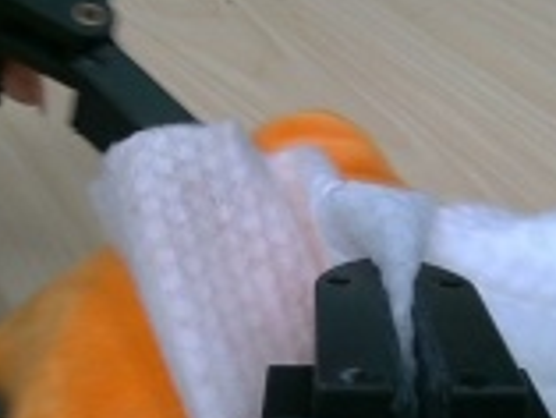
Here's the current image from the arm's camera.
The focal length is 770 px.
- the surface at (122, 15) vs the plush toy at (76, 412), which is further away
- The surface at (122, 15).
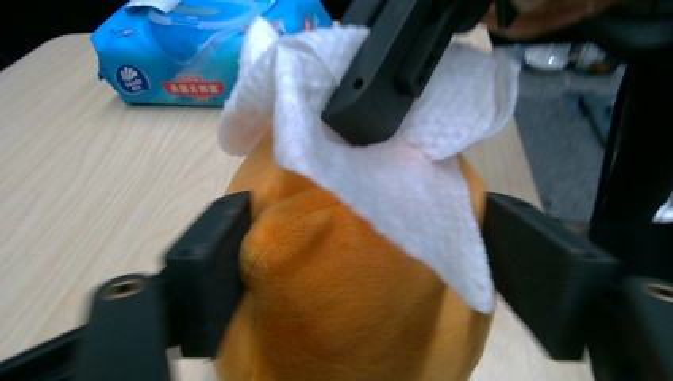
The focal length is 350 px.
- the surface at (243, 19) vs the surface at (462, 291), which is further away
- The surface at (243, 19).
